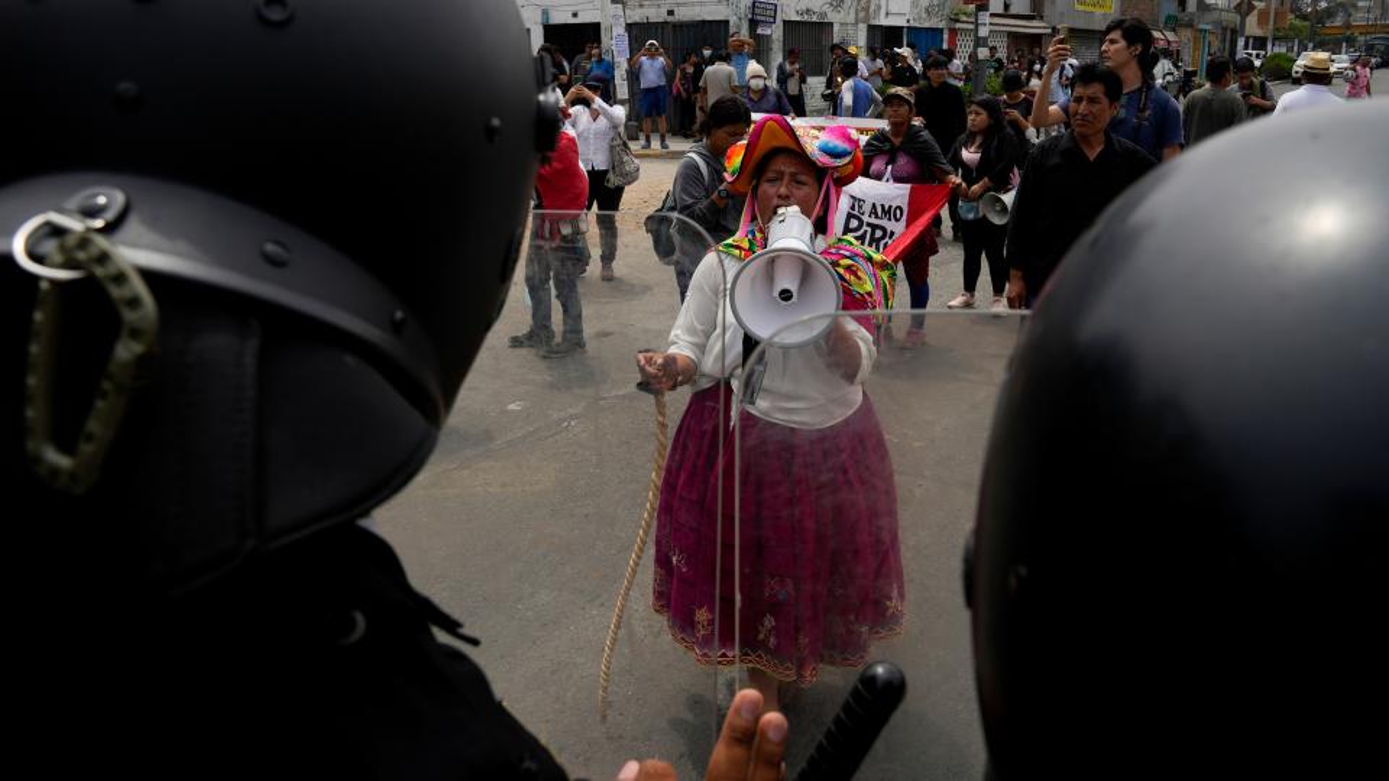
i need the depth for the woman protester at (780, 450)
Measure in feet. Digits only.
12.3
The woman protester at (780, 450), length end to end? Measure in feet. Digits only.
4.7
